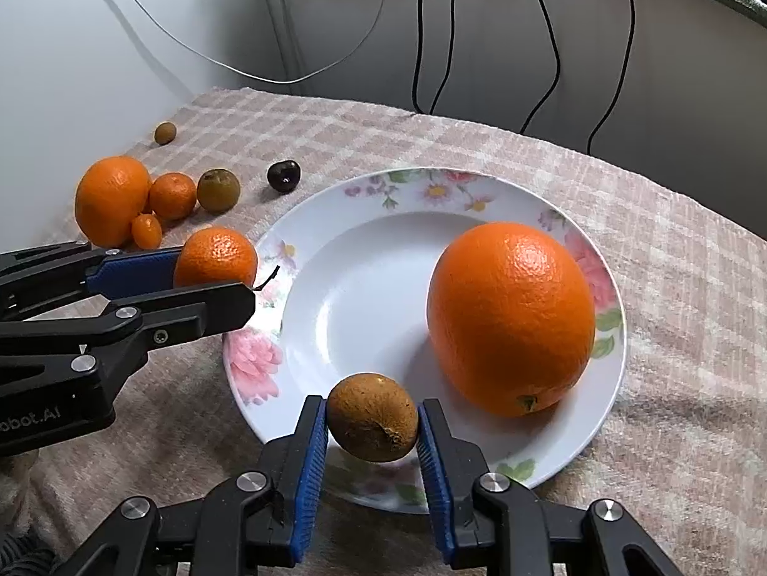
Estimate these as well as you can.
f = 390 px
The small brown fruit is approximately 2.8 cm in width.
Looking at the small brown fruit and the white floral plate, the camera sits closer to the small brown fruit.
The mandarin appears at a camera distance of 13.4 cm.
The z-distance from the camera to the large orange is 11.4 cm.
